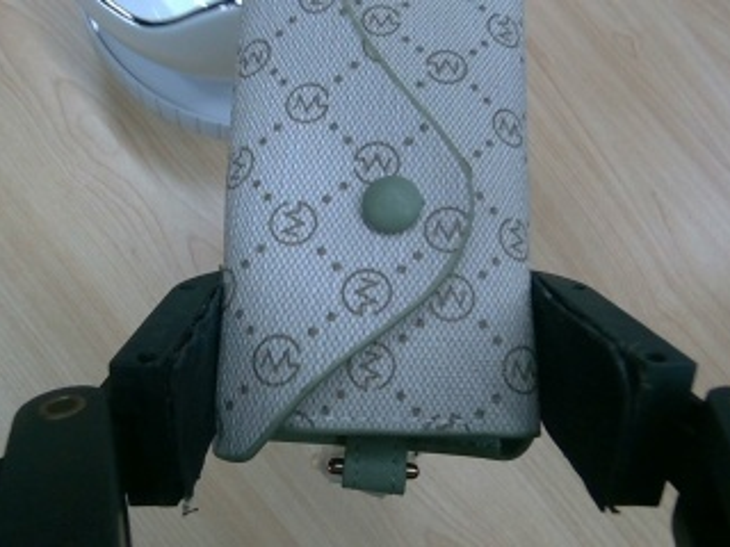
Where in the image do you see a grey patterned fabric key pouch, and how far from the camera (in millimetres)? (379, 229), 83 mm
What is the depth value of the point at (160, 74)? 223 mm.
